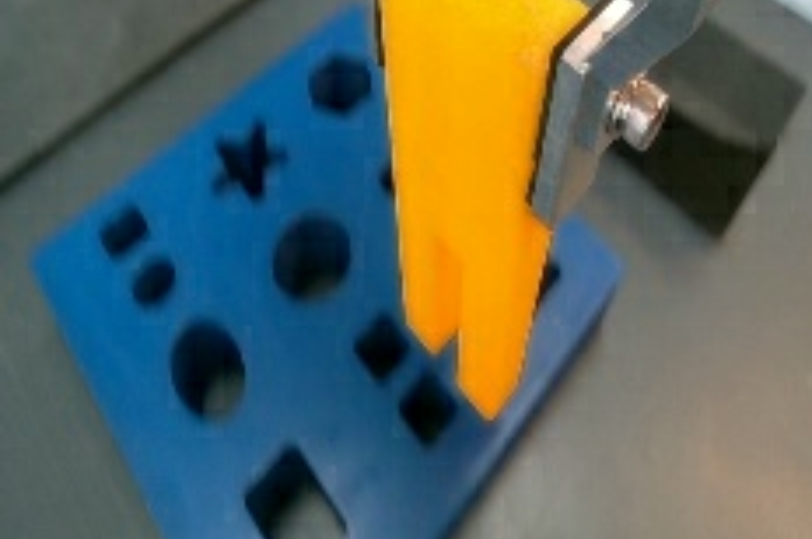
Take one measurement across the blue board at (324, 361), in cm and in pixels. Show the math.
Real size ≈ 23.0 cm
Edge pixels: (138, 175), (467, 504)
Size in pixels = sqrt((467 - 138)^2 + (504 - 175)^2) = 465 px
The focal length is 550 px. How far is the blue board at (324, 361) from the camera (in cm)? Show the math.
Distance from the camera = focal length * real size / size in pixels = 550 * 23.0 / 465 = 27.2 cm
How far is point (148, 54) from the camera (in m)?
0.41
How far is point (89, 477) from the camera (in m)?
0.29
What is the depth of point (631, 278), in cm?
35.0
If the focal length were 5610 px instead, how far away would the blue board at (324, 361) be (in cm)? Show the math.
Distance from the camera = focal length * real size / size in pixels = 5610 * 23.0 / 465 = 277.5 cm
